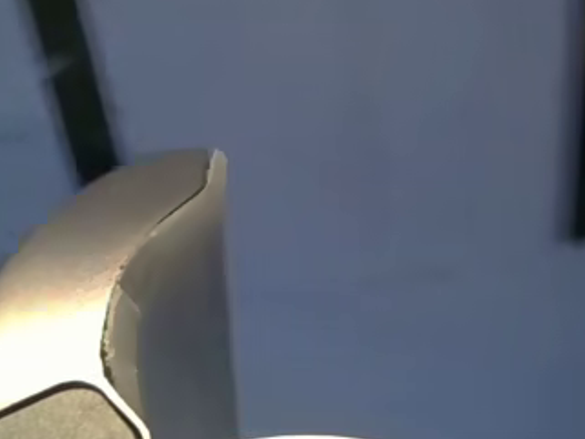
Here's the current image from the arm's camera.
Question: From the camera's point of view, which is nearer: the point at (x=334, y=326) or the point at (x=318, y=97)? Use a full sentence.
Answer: The point at (x=334, y=326) and the point at (x=318, y=97) differ in depth, and the closer of them is the point at (x=318, y=97).

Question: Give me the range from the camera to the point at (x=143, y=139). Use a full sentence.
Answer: The point at (x=143, y=139) lies at roughly 0.259 m from the camera.

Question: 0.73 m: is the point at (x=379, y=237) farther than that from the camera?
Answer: no

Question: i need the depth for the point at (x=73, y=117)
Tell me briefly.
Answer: The depth at the point at (x=73, y=117) is 0.250 m.

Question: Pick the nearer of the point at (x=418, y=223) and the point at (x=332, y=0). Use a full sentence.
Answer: Of the point at (x=418, y=223) and the point at (x=332, y=0), the shallower in depth is the point at (x=332, y=0).

